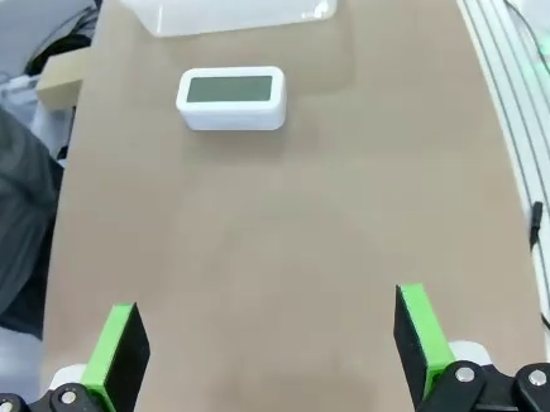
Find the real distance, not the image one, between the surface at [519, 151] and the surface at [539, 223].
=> Approximately 13.3 cm
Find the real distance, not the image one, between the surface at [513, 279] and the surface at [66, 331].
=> Approximately 53.6 cm
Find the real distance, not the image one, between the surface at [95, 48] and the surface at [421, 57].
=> Approximately 51.5 cm
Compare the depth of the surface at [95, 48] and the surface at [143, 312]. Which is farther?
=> The surface at [95, 48]
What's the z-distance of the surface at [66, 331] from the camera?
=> Approximately 51.7 cm
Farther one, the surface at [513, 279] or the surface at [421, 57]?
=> The surface at [421, 57]
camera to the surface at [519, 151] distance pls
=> Approximately 66.9 cm
